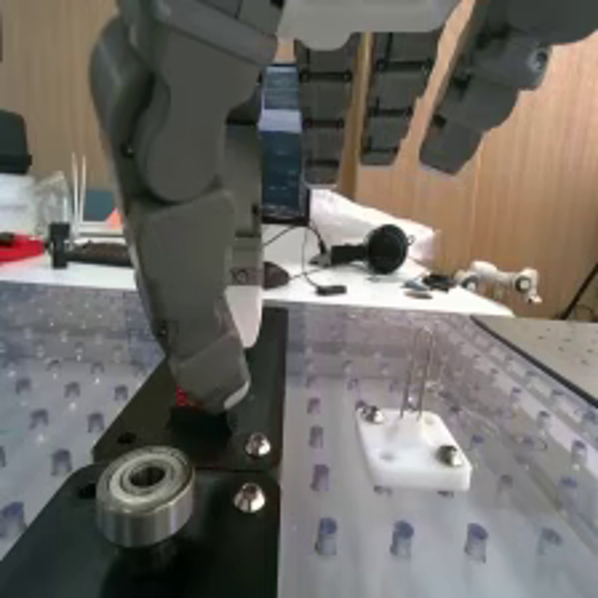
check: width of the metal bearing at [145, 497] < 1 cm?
No.
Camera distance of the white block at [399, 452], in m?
Maybe 0.144 m.
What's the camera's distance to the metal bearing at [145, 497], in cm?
8.9 cm from the camera.
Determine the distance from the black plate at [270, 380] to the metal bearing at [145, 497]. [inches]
roughly 4.0 in
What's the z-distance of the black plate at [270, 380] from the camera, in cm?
Around 18.9 cm.
